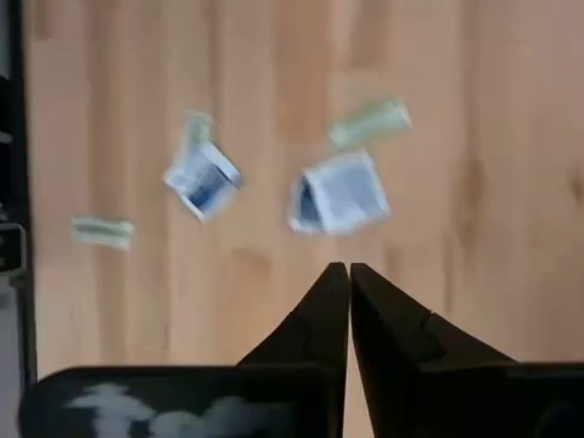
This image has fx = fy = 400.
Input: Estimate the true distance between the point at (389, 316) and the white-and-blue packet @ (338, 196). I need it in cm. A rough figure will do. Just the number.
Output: 22
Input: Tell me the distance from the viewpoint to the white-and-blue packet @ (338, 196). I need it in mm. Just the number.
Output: 291
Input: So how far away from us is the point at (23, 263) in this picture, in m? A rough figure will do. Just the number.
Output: 0.36
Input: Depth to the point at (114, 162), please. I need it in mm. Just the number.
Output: 346
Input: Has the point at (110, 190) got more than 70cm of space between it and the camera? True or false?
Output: False
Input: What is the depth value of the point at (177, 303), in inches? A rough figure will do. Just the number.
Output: 13
